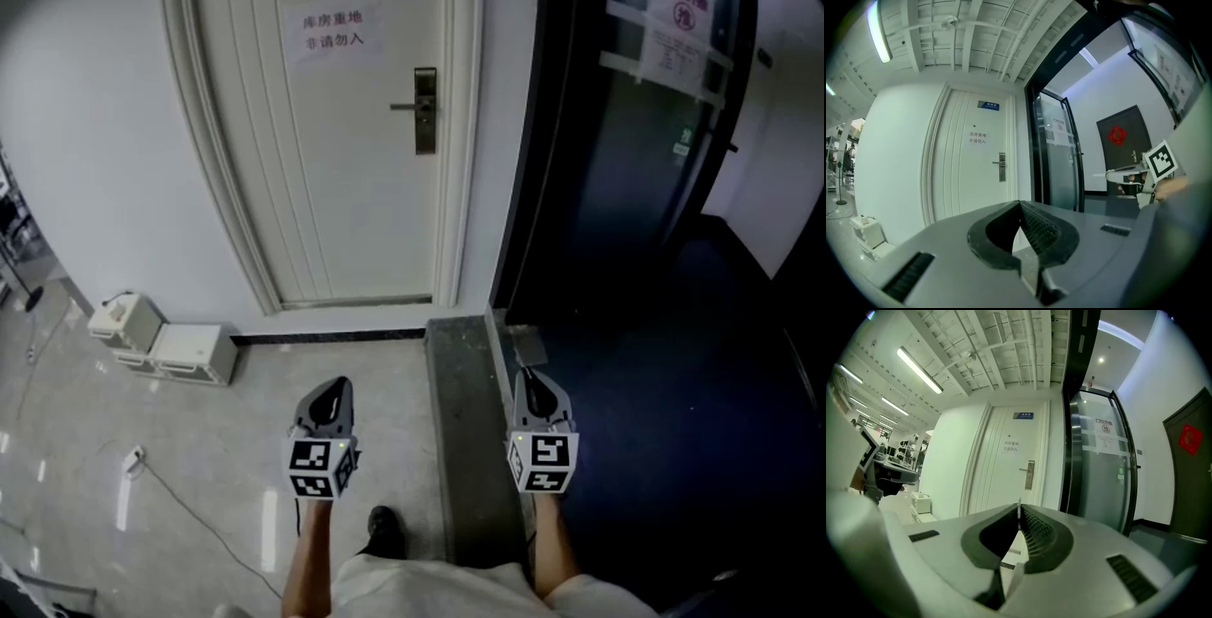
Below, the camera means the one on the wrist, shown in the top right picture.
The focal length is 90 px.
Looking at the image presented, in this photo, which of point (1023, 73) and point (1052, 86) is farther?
point (1052, 86)

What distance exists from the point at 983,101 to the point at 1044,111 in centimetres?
95.7

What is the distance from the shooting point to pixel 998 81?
54.35 inches

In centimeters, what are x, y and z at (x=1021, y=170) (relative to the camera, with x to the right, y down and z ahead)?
(1.2, 20.4, 112.9)

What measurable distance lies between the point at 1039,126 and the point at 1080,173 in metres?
1.084

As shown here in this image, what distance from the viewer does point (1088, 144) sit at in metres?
3.650

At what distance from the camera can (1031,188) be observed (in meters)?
1.113

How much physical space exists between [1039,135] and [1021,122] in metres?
0.383

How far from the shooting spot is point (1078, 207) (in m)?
1.270

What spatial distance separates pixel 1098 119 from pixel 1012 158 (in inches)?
180.99

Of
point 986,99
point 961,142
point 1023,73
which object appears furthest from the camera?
point 1023,73

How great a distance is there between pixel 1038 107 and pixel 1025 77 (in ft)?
3.459

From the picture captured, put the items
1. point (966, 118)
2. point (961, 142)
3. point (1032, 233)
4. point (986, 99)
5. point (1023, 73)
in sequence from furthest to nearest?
point (1023, 73)
point (986, 99)
point (966, 118)
point (961, 142)
point (1032, 233)

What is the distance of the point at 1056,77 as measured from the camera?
3.686 metres

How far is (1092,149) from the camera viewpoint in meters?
3.476

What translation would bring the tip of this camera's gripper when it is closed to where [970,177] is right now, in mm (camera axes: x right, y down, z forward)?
(-533, 191, 753)

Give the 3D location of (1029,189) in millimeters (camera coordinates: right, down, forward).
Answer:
(128, 456, 1117)

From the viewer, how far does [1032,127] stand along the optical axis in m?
1.318

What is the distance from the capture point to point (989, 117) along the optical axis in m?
1.150

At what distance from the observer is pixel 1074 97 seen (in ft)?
13.844

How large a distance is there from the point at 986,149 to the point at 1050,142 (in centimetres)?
86.0

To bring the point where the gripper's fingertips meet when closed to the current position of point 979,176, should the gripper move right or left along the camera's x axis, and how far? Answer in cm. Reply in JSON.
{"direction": "left", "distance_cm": 43.8}

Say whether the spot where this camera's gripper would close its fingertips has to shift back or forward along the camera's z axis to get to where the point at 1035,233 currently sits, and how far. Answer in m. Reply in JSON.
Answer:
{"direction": "back", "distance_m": 0.040}

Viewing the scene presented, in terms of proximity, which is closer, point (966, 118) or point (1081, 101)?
point (966, 118)

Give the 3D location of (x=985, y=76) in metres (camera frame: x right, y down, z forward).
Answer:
(-0.630, -1.432, 1.290)

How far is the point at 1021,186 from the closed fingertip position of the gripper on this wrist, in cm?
102.0

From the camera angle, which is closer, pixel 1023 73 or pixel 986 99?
pixel 986 99
